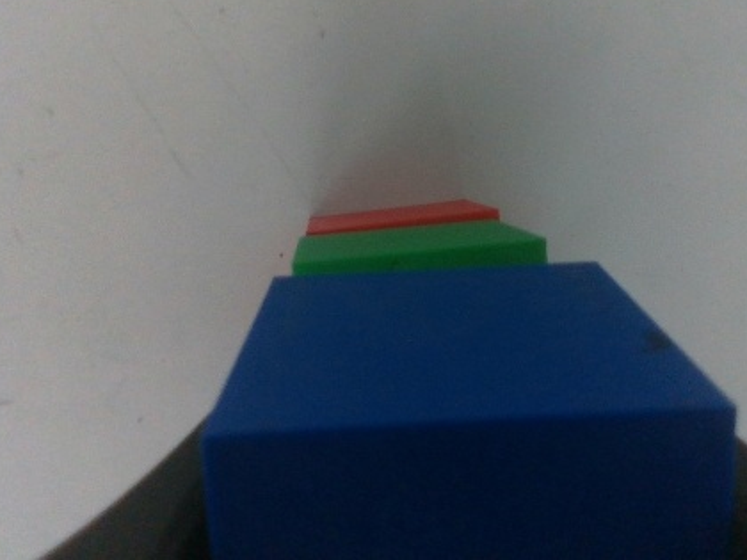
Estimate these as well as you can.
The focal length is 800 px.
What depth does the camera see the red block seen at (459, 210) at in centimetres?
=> It's roughly 23.4cm from the lens.
